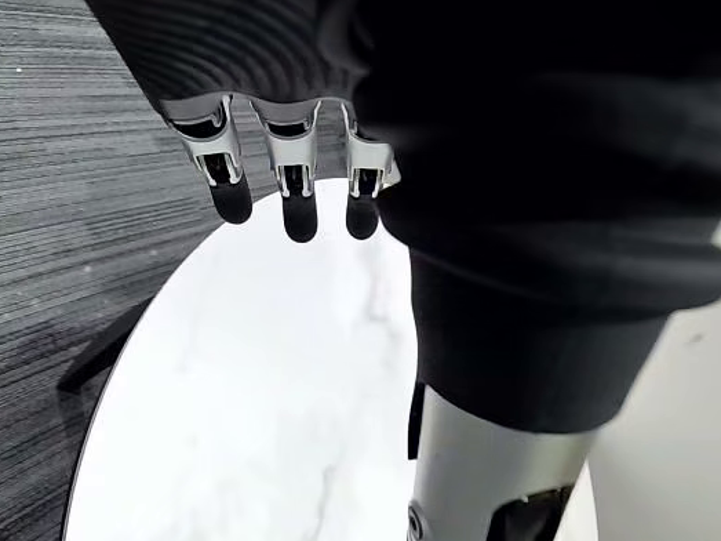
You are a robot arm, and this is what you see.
Which is farther out, point (91, 153) or point (350, 0)?
Looks like point (91, 153).
Which is farther out, point (2, 308) or point (265, 420)?
Looks like point (2, 308).
Which is farther out, point (244, 423) or point (651, 369)?
Looks like point (651, 369).
Find the distance between point (126, 540) and point (350, 0). Give it in cm.
Best guess: 34.5 centimeters.
distance camera point (126, 540)
Give it in cm.
The depth is 27.8 centimeters.
From point (265, 420), how far is point (2, 308)? Give it in cm.
About 49.5 centimeters apart.
